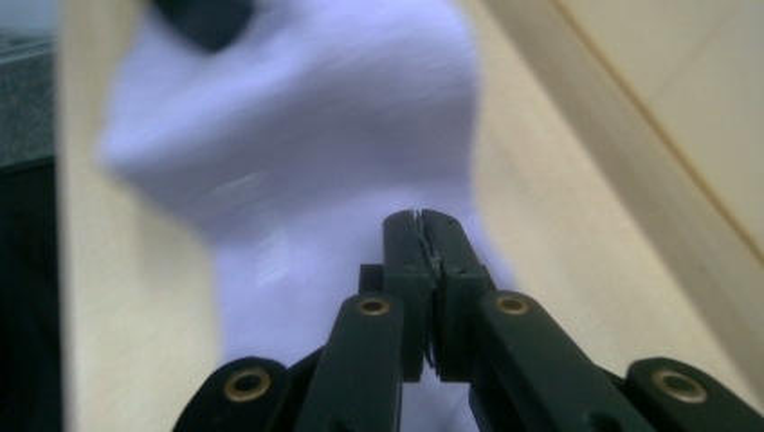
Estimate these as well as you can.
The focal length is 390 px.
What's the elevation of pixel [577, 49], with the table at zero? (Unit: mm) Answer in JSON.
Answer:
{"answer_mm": 0}
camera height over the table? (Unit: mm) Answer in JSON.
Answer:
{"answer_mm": 117}
